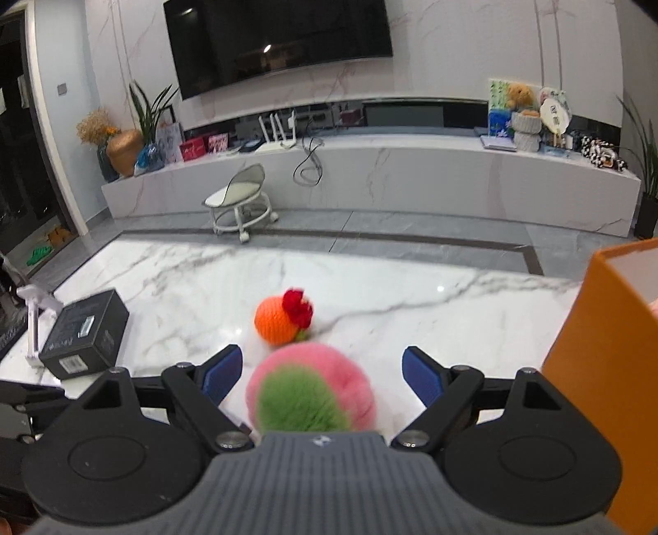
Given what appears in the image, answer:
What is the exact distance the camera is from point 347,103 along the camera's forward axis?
1.325 m

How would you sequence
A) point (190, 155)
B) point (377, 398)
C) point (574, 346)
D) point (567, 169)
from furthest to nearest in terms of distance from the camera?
1. point (190, 155)
2. point (567, 169)
3. point (377, 398)
4. point (574, 346)

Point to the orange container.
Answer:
(609,371)

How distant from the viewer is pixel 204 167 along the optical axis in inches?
59.37

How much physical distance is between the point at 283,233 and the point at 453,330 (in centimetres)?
111.9

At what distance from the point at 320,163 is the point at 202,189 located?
73.4 cm

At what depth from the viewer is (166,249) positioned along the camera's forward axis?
46.9cm

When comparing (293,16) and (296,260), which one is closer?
(296,260)

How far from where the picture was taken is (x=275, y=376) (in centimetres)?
14.5

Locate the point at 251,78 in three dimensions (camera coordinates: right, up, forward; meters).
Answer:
(-0.357, 0.978, 1.268)

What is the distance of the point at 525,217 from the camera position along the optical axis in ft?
3.594

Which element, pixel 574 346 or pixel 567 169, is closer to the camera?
pixel 574 346

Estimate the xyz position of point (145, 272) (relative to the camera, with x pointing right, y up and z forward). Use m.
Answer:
(-0.275, 0.006, 0.421)

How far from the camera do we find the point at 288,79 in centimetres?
131.7

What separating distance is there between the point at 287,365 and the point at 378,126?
1.456 m

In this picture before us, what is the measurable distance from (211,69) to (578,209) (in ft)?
6.204

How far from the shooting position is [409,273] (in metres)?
0.324

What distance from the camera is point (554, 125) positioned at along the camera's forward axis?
915mm
